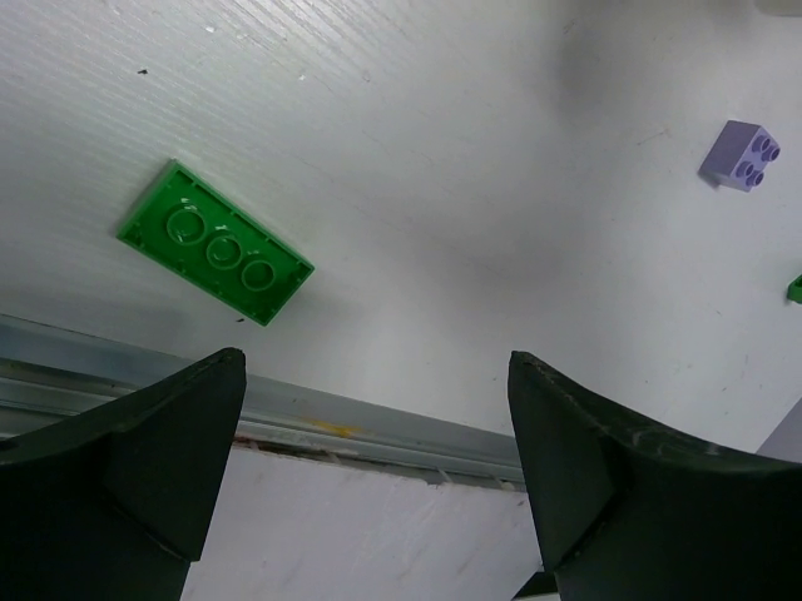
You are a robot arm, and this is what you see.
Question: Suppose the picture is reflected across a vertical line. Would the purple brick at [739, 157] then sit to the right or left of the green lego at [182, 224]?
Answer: Left

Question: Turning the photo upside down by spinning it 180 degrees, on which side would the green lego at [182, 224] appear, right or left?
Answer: Right

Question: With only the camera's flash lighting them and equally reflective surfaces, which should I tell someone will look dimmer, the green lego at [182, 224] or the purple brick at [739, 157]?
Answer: The purple brick

